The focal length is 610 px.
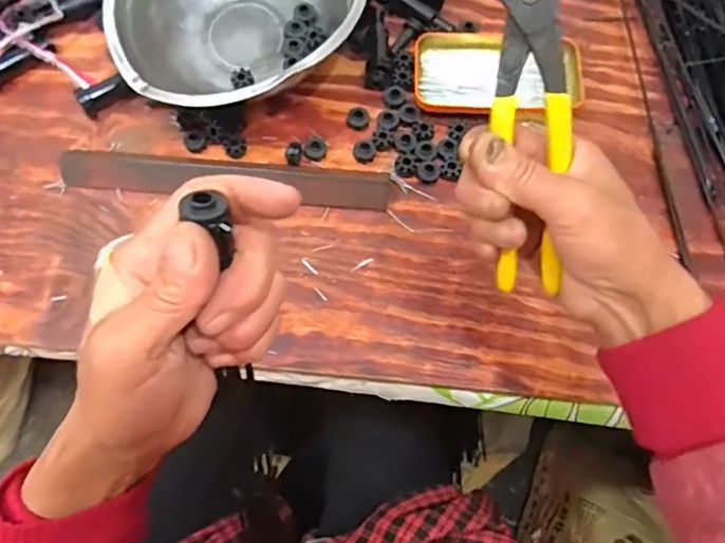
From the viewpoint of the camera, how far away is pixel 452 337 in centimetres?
46.2

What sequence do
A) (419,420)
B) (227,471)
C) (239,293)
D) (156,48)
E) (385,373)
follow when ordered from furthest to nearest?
1. (227,471)
2. (419,420)
3. (156,48)
4. (385,373)
5. (239,293)

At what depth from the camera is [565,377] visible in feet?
1.496

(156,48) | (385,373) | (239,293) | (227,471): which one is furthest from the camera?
(227,471)

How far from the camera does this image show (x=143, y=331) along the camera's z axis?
0.750 ft

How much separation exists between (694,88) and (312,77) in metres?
0.340

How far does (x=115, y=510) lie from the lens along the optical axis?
28.1cm

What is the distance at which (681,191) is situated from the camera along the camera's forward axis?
512 mm

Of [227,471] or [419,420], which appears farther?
[227,471]

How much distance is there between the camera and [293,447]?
2.754ft

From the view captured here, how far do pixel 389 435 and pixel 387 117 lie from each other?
32.2cm

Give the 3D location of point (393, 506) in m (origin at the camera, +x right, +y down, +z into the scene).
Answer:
(0.029, 0.219, 0.565)

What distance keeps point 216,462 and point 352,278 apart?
1.550ft

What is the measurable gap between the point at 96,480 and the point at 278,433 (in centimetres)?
58.9

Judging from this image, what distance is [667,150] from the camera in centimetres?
52.4

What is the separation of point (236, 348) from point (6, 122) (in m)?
0.399

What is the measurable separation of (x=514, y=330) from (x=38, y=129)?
439 millimetres

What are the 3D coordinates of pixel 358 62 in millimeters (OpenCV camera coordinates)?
(-3, -191, 558)

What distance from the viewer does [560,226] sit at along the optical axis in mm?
292

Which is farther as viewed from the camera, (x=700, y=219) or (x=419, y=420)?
(x=419, y=420)

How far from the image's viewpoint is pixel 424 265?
0.484m

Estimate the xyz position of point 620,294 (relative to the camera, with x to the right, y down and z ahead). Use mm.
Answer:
(128, 11, 301)

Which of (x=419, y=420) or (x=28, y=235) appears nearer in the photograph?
(x=28, y=235)
